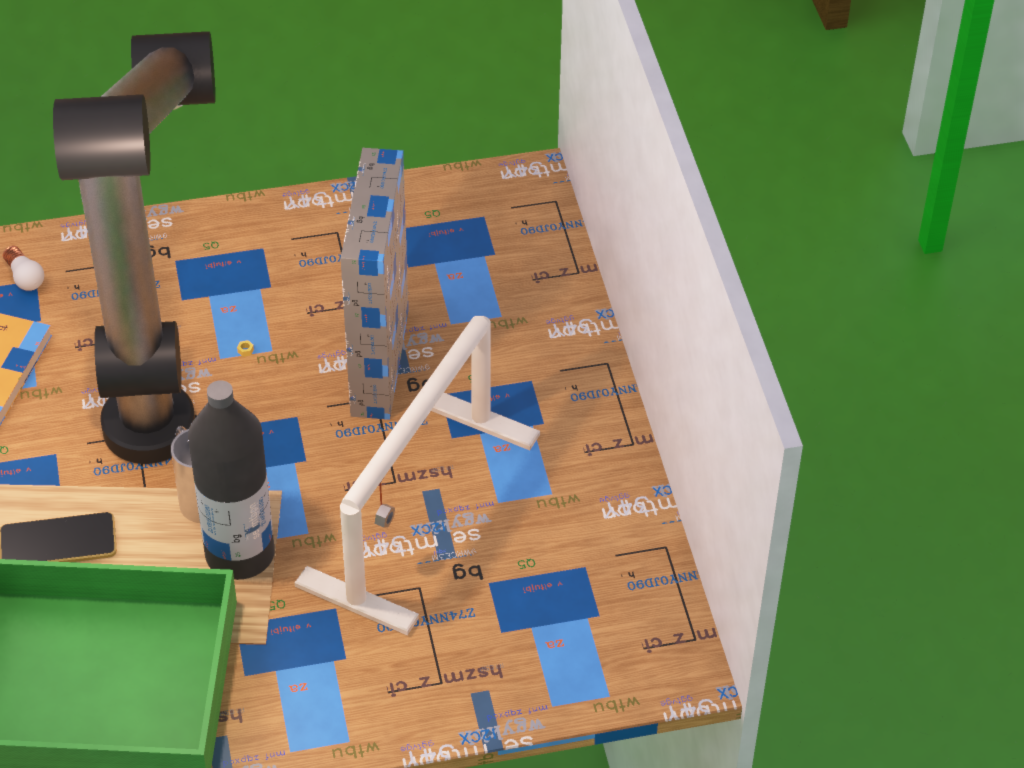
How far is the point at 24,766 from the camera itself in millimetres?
2800

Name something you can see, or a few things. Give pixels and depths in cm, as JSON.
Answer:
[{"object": "bulb", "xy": [23, 269], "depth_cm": 330.2}, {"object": "nut", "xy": [384, 515], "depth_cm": 293.1}]

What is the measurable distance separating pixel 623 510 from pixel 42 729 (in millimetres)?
778

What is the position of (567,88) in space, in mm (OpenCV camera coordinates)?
(78, -417, 3399)

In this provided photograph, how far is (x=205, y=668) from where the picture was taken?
291.5 cm

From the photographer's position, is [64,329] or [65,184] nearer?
[64,329]

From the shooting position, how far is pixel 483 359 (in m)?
3.071

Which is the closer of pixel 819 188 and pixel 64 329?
pixel 64 329

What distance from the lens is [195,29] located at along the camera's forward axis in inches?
202.06

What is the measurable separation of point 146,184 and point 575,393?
1.847 metres

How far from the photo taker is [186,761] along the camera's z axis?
2774mm

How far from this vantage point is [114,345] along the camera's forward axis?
299.9 cm

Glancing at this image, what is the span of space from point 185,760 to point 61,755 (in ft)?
0.473

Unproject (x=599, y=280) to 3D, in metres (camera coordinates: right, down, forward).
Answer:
(0.122, -0.144, 3.355)

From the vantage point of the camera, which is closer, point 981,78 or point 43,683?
point 43,683

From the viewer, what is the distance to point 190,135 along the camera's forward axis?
16.130ft

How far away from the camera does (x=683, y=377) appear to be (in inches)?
115.65

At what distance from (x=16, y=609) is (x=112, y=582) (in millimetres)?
126
